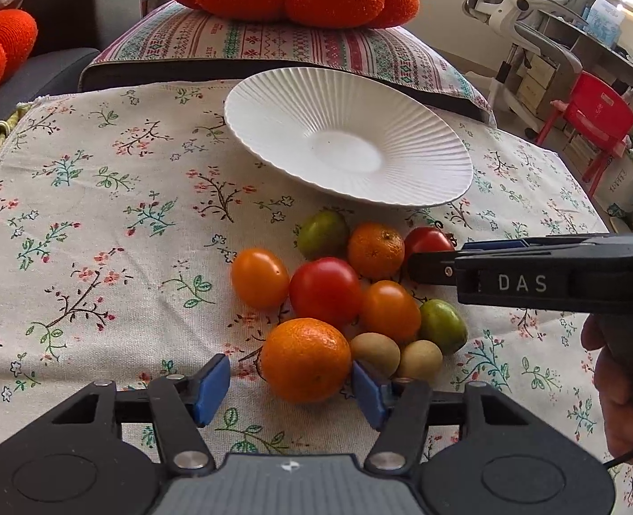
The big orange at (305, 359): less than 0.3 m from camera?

yes

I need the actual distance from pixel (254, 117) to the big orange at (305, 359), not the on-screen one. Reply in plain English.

Going straight from pixel (254, 117) to the big orange at (305, 359) covers 0.199 m.

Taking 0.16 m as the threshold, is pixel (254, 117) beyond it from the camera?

yes

